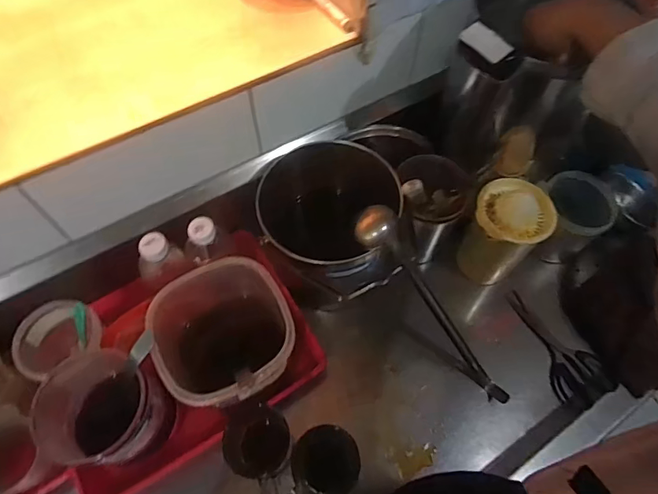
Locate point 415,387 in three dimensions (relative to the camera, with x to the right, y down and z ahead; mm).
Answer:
(134, 217, 716)

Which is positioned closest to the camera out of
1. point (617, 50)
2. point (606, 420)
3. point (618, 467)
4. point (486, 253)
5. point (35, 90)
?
point (618, 467)

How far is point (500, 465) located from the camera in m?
0.67

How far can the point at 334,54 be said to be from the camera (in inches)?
25.34

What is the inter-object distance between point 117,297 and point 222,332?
0.519ft

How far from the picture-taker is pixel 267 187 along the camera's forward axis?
693 millimetres

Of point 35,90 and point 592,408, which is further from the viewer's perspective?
point 592,408

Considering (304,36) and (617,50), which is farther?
(304,36)

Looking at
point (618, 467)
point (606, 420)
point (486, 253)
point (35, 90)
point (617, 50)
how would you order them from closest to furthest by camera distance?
point (618, 467) < point (617, 50) < point (35, 90) < point (606, 420) < point (486, 253)

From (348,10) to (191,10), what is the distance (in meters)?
0.24

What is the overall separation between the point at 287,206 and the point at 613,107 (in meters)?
0.45

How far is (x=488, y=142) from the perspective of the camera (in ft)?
2.22

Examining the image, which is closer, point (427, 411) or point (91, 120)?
point (91, 120)

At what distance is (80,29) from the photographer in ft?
2.10

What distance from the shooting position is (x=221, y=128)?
0.65 meters

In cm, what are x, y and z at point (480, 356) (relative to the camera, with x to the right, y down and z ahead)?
(24.6, 17.7, 74.8)

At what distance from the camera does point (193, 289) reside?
2.004ft

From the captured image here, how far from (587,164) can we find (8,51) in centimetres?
95.1

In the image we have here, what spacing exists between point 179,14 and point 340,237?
42.1cm

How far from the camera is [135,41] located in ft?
2.12

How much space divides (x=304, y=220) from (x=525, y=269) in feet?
1.44

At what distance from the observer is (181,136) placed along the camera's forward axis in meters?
0.63

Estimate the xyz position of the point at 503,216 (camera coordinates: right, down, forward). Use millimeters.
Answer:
(255, -46, 658)
